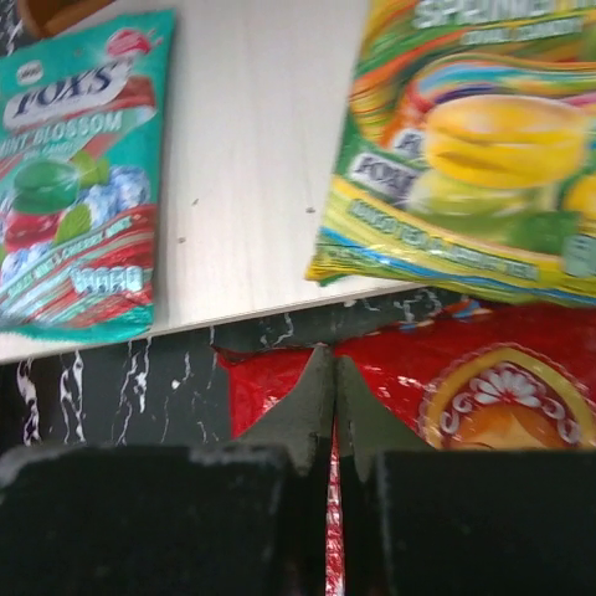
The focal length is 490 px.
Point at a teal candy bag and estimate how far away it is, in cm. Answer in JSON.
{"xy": [75, 176], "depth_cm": 25.0}
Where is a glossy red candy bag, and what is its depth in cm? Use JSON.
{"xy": [524, 378], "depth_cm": 19.7}
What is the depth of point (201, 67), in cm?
25.0
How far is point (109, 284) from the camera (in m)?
0.234
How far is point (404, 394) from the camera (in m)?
0.212
